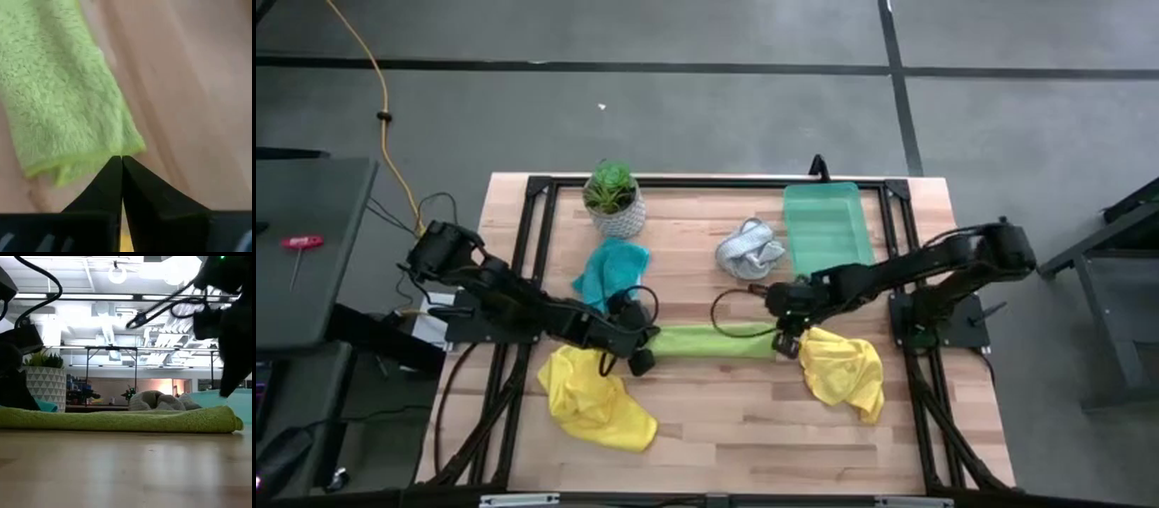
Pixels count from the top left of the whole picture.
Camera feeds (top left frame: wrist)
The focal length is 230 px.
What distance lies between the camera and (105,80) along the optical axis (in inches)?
6.10

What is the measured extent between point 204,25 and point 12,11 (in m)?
0.14

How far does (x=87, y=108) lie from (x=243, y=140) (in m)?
0.10

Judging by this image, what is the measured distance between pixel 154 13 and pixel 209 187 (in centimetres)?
12.3

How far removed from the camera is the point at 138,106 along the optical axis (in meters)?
0.16

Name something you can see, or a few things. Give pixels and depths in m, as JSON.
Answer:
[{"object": "hem curling underneath", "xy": [72, 170], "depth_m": 0.157}]

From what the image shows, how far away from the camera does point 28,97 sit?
155 millimetres

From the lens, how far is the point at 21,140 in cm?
15.6

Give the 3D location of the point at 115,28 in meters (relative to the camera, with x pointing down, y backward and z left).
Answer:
(-0.069, -0.159, 0.008)

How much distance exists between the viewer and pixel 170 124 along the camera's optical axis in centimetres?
15.6

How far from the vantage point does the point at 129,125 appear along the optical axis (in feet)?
0.51

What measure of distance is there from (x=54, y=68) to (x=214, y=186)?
13.5 centimetres

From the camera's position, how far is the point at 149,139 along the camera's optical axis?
15.7 centimetres

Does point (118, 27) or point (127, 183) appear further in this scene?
point (118, 27)

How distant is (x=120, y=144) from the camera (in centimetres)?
15.4

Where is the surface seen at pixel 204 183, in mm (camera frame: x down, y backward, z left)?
(38, -155, -51)

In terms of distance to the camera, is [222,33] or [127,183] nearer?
[127,183]
